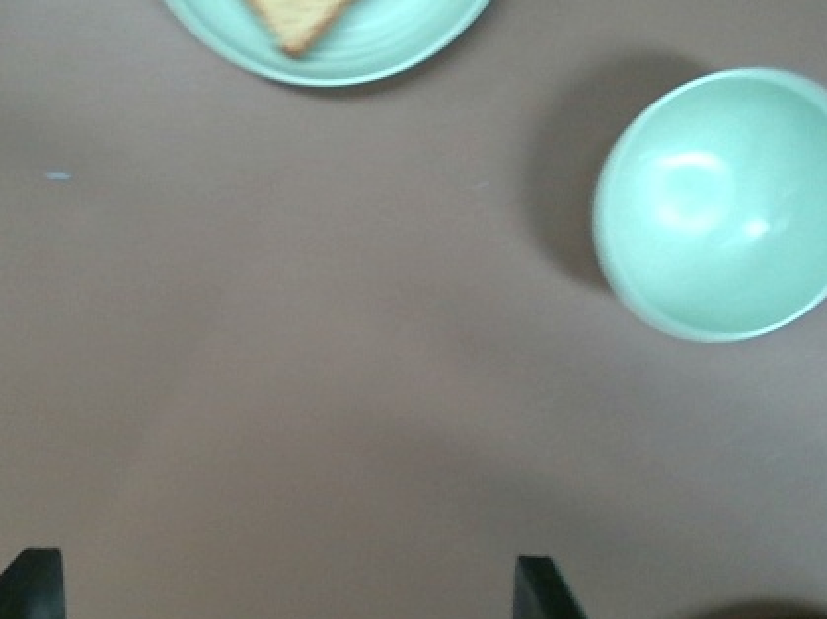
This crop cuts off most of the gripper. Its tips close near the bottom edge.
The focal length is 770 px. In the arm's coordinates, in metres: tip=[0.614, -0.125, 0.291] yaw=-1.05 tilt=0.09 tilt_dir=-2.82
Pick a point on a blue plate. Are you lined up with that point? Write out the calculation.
Blue plate: at (425, 4)
Where the gripper would land: (329, 326)
Error right in the image ≈ 0.054 m
Error up in the image ≈ 0.176 m
Image right, in the arm's axes = (cos(yaw), sin(yaw)) = (cos(-1.05), sin(-1.05)) = (0.498, -0.867)
Image up, in the arm's axes = (-sin(yaw), cos(yaw)) = (0.867, 0.498)
Move = error right · image right + error up · image up = 0.054 · (0.498, -0.867) + 0.176 · (0.867, 0.498) = (0.179, 0.041) m
Target = tip + move = (0.614, -0.125) + (0.179, 0.041) = (0.793, -0.084) m
Distance to move = √(0.179² + 0.041²) = 0.184 m
Lined up (within 0.02 m)? 0.184 ≥ 0.02, so no
